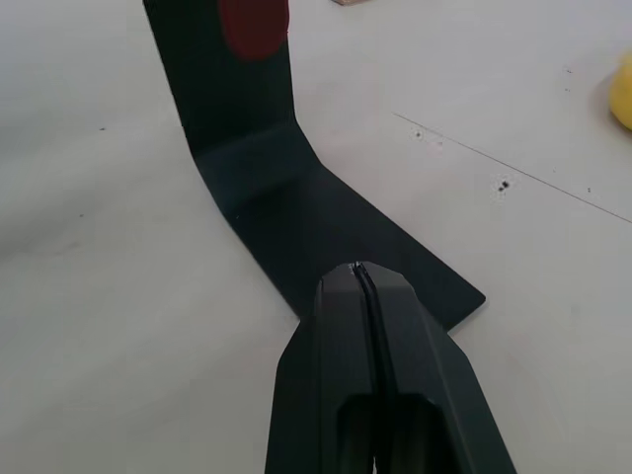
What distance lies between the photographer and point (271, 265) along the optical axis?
0.465 ft

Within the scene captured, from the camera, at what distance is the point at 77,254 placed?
0.496 ft

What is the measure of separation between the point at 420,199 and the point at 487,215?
0.089 ft

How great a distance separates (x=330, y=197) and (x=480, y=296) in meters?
0.07

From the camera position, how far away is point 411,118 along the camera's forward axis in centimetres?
20.5

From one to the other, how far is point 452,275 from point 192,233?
0.330 feet

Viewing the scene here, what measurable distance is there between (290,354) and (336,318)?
0.01 m

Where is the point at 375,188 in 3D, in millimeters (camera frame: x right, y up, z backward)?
(26, 21, -171)

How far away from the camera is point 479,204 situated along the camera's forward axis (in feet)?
0.53

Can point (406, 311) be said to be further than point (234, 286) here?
No

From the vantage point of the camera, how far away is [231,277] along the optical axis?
14.2 cm

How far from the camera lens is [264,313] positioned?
5.18 inches

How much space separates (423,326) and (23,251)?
0.16 m

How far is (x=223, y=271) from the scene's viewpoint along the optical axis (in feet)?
0.47

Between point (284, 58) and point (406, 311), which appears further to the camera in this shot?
point (284, 58)

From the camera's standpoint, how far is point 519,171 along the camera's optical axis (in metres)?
0.17

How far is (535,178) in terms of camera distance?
17.1 cm

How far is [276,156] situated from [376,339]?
12.4 cm

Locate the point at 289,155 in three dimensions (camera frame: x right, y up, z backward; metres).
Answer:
(-0.011, 0.036, -0.177)

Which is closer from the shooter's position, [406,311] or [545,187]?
[406,311]

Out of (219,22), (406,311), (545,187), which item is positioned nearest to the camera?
(406,311)

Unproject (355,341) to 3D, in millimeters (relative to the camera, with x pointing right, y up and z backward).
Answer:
(7, -17, -65)

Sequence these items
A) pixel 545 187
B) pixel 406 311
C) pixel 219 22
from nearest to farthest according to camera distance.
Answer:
pixel 406 311
pixel 219 22
pixel 545 187
